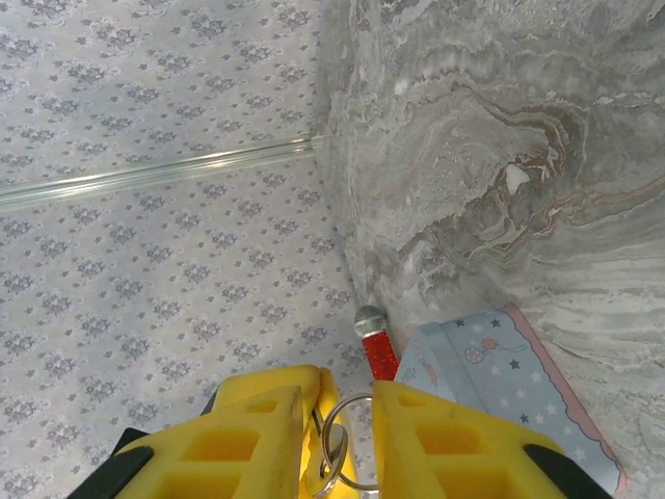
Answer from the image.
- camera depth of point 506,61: 24.2 centimeters.
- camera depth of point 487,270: 31.3 centimeters.
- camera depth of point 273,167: 87.9 centimeters.
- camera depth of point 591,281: 21.6 centimeters.
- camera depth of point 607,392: 22.3 centimeters.
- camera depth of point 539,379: 25.2 centimeters.
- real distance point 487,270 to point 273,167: 64.8 centimeters.
